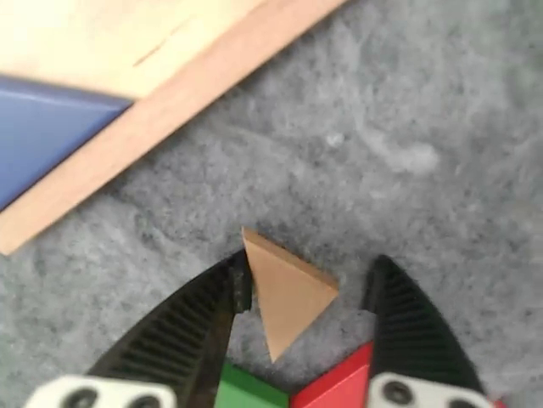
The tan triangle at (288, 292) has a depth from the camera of 114 mm.
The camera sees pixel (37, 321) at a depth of 129 mm.
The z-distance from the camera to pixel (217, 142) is 103 mm.
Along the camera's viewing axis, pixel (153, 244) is 116 mm out.
